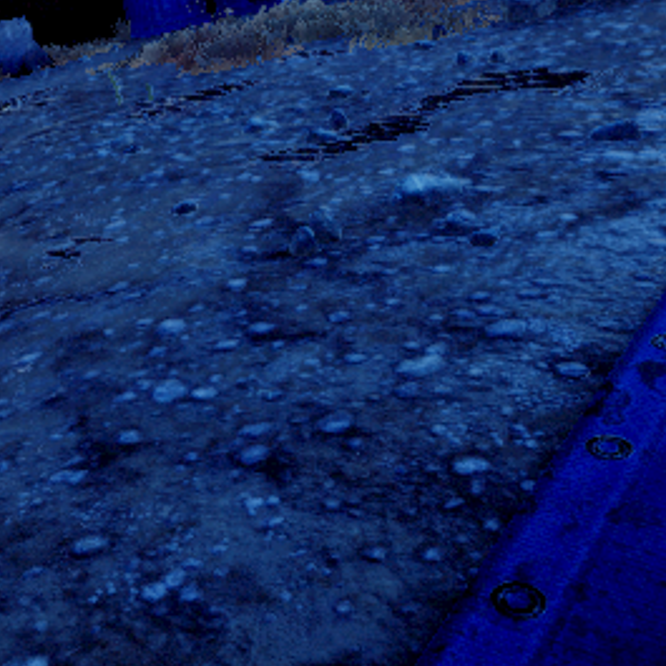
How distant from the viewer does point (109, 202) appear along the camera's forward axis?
11.9ft

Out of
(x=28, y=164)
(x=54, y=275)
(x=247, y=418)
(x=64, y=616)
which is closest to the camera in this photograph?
(x=64, y=616)

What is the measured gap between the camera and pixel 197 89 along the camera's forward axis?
6.51 m

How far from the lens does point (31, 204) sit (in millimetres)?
4007

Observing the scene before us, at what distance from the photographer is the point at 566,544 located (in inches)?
50.4

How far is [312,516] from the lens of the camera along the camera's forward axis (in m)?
1.43

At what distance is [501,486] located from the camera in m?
1.45

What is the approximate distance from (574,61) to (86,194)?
9.34ft

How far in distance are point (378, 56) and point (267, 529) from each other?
5.34m

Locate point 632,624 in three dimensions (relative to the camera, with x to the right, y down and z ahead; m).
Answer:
(0.38, 0.37, 1.14)

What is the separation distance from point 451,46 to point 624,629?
540cm

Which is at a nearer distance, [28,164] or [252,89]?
[28,164]

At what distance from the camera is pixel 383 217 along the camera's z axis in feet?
9.16

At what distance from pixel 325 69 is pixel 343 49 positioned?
0.80 m

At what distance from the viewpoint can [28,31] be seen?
34.8ft

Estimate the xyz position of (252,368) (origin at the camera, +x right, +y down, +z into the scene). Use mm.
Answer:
(-205, 82, 1950)

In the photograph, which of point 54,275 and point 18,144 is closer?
point 54,275

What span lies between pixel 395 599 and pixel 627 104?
3.06 meters

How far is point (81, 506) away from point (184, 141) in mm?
3531

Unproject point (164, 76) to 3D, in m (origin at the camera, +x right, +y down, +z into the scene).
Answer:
(-1.67, -2.52, 7.60)

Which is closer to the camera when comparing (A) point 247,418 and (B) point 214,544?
(B) point 214,544

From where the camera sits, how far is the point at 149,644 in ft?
3.97

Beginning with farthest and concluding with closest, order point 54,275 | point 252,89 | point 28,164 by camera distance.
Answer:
point 252,89 → point 28,164 → point 54,275
